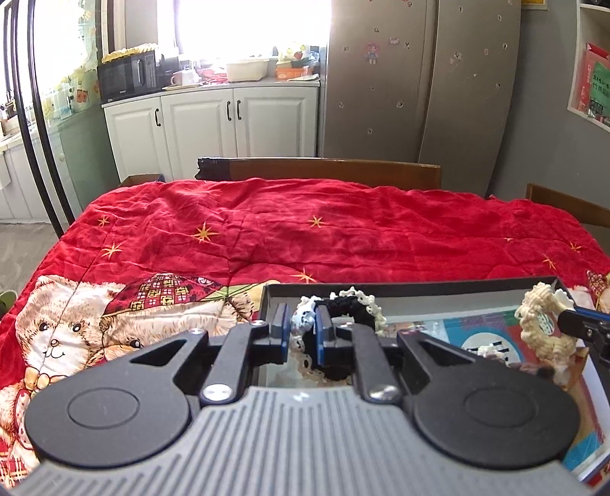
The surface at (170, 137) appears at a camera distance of 1.49 m.
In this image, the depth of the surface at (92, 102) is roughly 1.33 m.
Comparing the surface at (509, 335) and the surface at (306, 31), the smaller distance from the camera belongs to the surface at (509, 335).
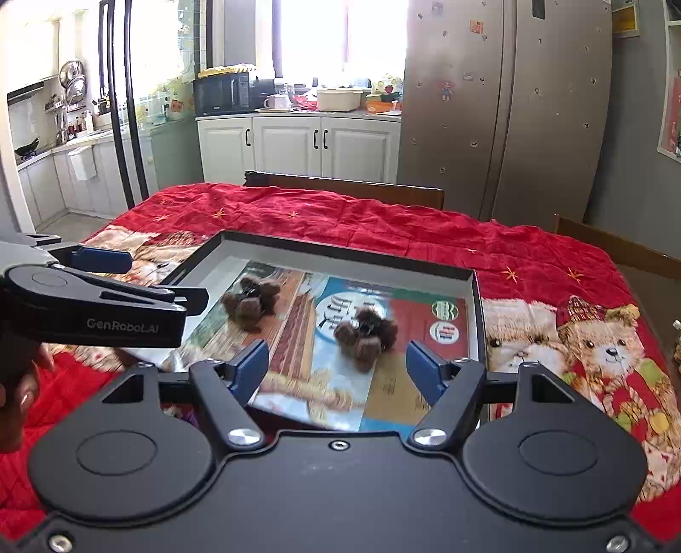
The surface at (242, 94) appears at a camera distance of 1.66 m.
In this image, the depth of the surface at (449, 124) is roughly 1.14 m.
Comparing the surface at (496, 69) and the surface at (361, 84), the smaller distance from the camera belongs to the surface at (496, 69).
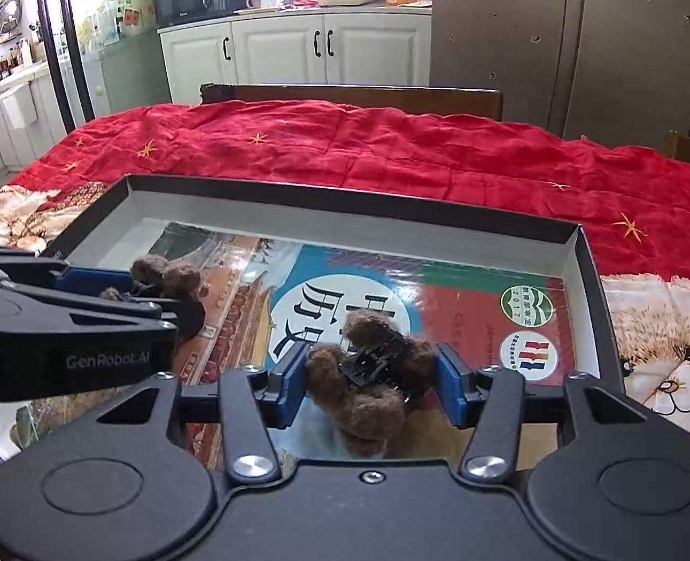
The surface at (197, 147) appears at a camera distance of 0.38 m.
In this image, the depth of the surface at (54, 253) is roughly 0.21 m.
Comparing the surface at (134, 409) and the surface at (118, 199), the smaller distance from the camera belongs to the surface at (134, 409).
